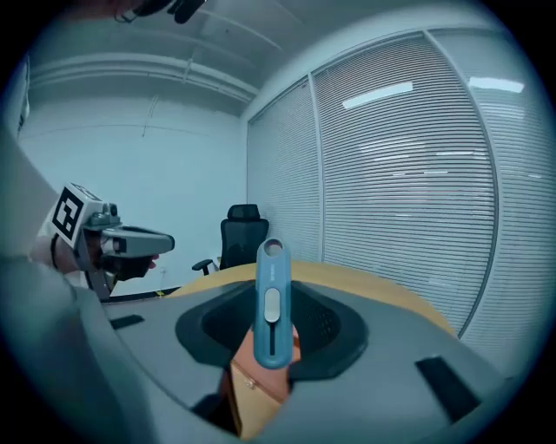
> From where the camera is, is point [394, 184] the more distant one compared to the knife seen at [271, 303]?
Yep
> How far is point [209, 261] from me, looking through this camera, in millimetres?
1061 mm or so.
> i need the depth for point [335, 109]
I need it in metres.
0.750 m.
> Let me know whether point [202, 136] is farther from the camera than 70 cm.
Yep
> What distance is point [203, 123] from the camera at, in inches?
Looks like 56.0 in.
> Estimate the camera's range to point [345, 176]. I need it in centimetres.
It's 77.8 cm away.
